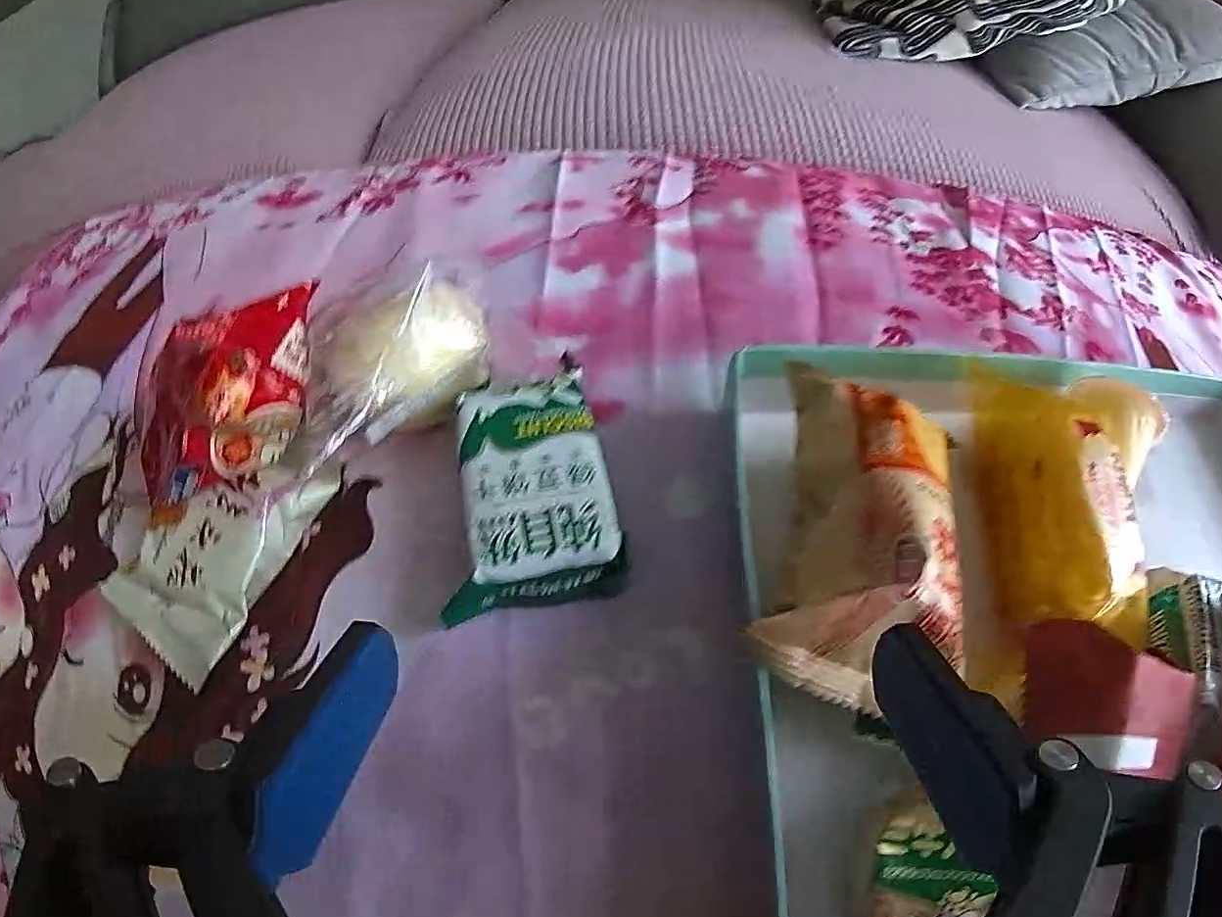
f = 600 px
The distance between the lens and the green packet is 156 mm.
The true width of the green packet is 40 mm.
